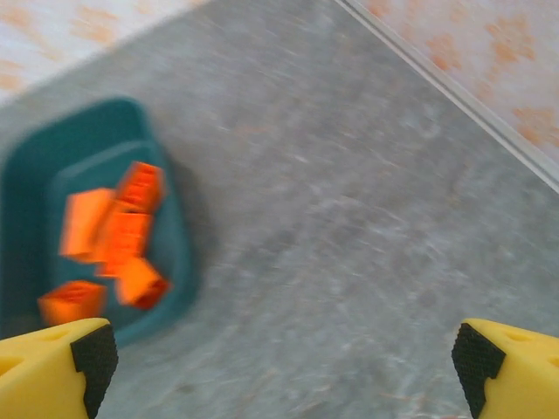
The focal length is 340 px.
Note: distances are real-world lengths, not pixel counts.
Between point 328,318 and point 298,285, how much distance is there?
3.7 cm

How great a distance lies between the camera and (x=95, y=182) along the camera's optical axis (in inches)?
14.89

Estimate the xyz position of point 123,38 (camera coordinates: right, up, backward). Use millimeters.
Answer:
(-235, 248, -499)

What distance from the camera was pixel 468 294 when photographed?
0.271 meters

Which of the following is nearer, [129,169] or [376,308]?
[376,308]

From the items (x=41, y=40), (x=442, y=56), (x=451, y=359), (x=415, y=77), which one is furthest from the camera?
(x=41, y=40)

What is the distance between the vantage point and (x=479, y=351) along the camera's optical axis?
8.2cm

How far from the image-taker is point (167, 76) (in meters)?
0.446

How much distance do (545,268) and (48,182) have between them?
47.9 cm

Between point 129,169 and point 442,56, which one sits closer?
point 129,169

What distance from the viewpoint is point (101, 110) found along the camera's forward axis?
348mm

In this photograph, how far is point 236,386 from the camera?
0.270m

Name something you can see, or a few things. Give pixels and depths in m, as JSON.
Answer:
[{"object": "teal tub", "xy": [52, 131], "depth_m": 0.348}, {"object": "orange legos", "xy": [114, 236], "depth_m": 0.324}]

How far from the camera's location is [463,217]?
0.299 m

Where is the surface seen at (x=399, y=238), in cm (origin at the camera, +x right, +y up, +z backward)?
(10.3, -2.8, -30.0)

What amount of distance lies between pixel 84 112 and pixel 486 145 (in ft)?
1.319

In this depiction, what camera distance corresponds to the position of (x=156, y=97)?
43.1 cm

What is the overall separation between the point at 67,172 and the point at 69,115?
66 mm
